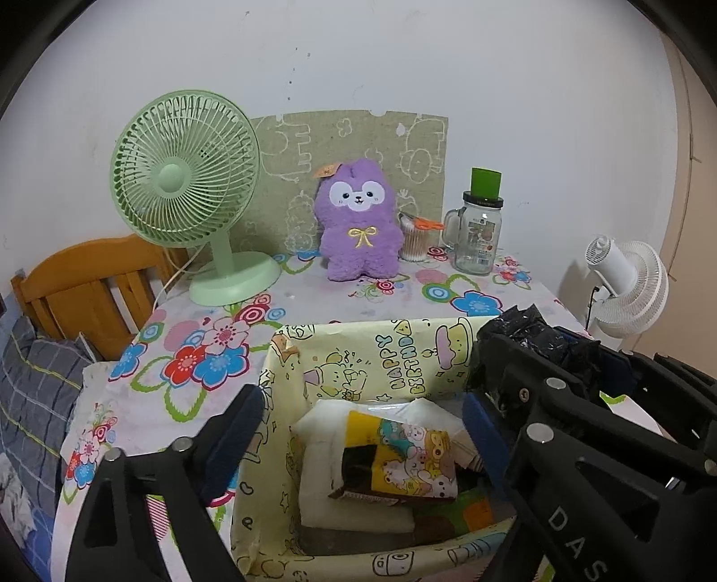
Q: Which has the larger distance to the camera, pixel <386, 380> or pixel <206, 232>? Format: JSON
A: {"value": "pixel <206, 232>"}
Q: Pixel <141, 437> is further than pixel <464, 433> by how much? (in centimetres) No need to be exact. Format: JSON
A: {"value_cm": 3}
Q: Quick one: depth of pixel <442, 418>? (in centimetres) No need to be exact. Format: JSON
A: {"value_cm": 19}
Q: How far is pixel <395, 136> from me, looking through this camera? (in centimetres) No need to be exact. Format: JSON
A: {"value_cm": 44}
